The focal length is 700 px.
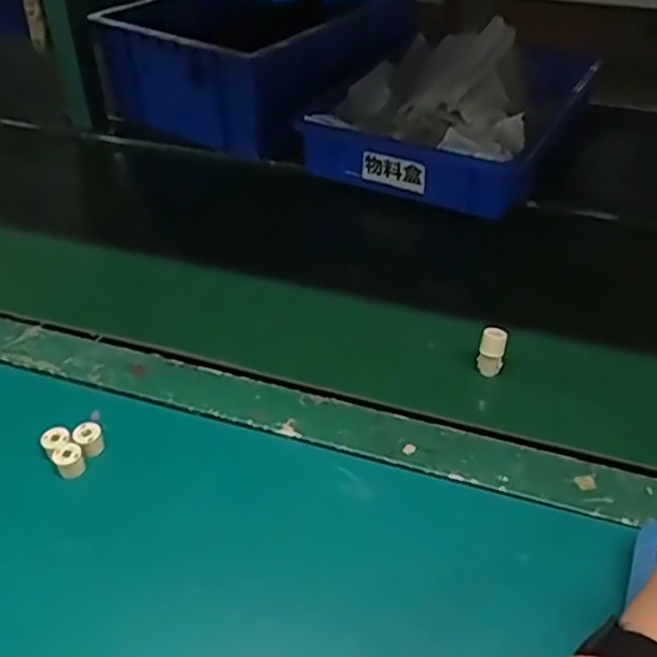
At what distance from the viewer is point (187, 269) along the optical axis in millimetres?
661

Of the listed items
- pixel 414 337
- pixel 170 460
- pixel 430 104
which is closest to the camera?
pixel 170 460

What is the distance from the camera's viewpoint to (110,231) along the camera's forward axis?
3.297 ft

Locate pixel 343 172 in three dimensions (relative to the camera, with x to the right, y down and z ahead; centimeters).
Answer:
(1.8, -18.6, 83.4)

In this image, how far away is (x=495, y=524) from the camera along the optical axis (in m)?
0.488

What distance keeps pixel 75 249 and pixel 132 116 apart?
0.346 m

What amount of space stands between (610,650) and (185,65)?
0.796 metres

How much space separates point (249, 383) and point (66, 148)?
572 millimetres

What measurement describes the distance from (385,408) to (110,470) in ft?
0.724

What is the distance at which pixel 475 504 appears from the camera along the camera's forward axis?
49.8 cm

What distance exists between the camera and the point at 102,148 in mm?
972

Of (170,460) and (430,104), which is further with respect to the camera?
(430,104)

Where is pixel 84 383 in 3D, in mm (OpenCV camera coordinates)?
(-204, 46, 585)

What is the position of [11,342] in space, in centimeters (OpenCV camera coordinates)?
(-28.1, 1.2, 62.4)

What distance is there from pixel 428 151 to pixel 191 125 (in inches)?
13.55

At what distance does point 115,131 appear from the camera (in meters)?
0.965

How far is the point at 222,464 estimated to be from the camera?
533 mm

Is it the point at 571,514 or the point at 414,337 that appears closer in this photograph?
the point at 571,514

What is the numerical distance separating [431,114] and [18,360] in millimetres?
552

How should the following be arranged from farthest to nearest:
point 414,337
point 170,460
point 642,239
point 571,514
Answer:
point 642,239
point 414,337
point 170,460
point 571,514

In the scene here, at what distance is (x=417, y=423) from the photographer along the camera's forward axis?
0.552 metres

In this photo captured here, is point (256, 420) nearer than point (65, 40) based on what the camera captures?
Yes

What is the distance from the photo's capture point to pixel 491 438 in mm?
541
